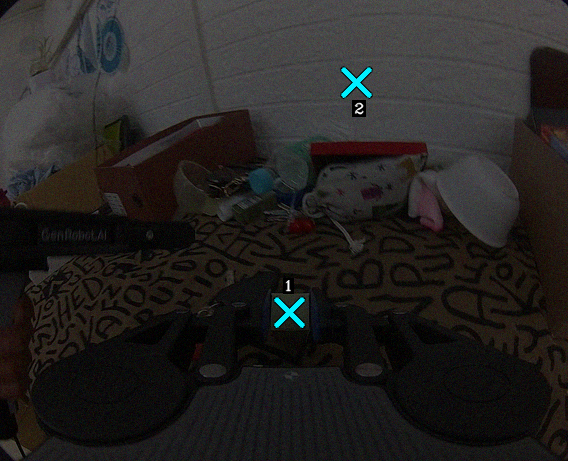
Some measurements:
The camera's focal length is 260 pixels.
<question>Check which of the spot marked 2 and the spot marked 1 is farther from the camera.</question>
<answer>the spot marked 2</answer>
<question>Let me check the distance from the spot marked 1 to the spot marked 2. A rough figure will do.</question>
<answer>42 centimeters</answer>
